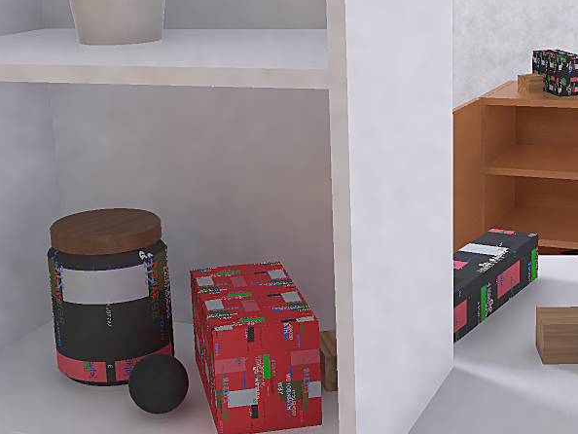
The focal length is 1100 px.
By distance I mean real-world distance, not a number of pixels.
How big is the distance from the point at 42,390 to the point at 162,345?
9.0cm

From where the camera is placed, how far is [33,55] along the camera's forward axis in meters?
0.689

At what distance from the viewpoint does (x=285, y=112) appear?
0.821m

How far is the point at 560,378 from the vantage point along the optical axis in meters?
0.792

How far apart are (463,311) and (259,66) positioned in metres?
0.353

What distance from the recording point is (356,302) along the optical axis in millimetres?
606

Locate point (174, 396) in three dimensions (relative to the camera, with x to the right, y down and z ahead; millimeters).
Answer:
(-75, 117, 722)

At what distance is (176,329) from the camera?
35.07 inches

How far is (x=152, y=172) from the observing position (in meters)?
0.880

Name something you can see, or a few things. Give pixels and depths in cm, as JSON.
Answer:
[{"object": "box", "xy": [256, 348], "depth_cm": 68.8}, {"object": "ball", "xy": [158, 383], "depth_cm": 71.7}, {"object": "jar", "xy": [109, 293], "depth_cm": 76.2}]

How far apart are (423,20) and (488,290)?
29.9 cm

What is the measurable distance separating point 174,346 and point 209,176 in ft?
0.441

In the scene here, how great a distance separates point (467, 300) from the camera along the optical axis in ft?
2.871

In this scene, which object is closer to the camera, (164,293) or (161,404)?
(161,404)

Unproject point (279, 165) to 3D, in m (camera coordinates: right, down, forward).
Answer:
(-0.007, -0.039, 0.834)

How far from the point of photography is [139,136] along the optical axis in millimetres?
876
